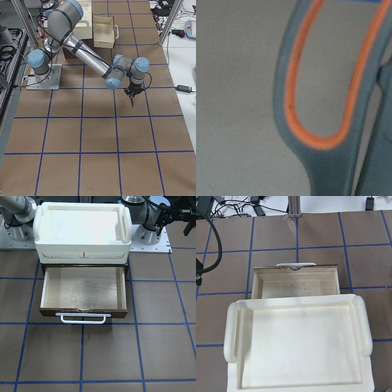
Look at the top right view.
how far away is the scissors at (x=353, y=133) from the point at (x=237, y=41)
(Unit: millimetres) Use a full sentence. The distance from the point at (x=237, y=41) to the scissors at (x=353, y=133) is 81 mm.
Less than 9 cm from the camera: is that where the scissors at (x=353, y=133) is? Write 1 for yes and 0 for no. 0
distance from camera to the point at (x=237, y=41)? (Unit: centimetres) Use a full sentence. Looking through the camera, the point at (x=237, y=41) is about 20.0 cm away.
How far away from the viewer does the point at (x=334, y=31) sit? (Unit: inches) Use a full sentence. The distance from the camera to the point at (x=334, y=31) is 7.7 in.
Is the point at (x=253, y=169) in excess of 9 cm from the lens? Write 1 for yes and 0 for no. 1
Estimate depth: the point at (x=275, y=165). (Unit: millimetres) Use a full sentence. The camera sees the point at (x=275, y=165) at a depth of 210 mm.
